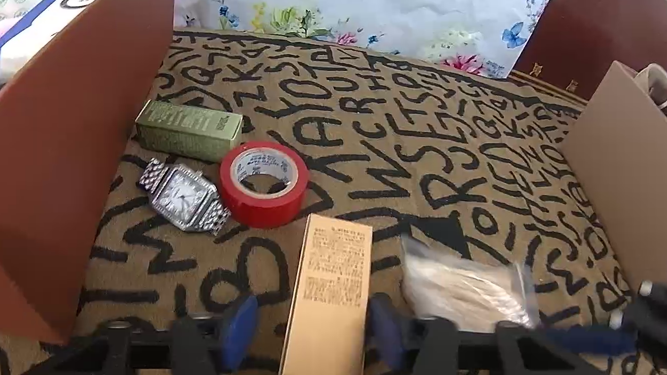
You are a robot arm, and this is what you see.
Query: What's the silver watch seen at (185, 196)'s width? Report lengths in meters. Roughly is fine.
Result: about 0.03 m
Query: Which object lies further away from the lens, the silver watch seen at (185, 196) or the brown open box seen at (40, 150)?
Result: the silver watch
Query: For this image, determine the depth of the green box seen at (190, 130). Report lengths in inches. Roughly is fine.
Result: about 8 in
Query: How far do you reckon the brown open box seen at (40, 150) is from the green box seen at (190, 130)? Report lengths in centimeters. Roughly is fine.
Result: about 11 cm
